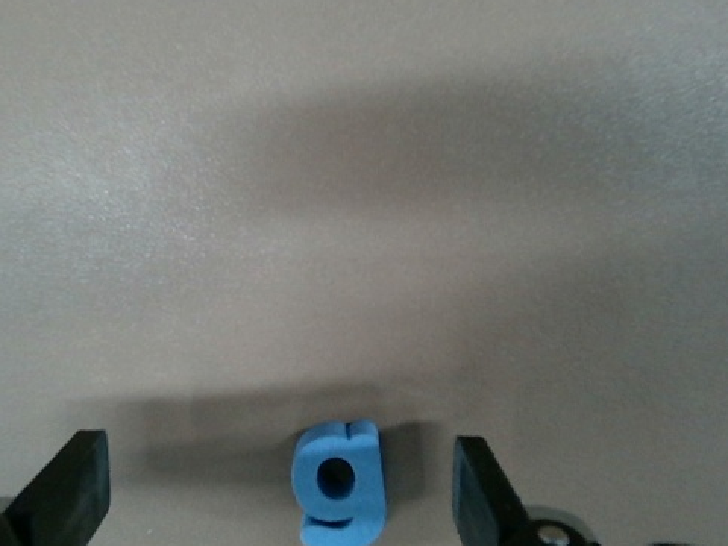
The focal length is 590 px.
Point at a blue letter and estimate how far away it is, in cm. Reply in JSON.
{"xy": [335, 476], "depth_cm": 15.8}
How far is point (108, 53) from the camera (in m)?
0.15
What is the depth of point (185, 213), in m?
0.15
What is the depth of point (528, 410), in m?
0.15
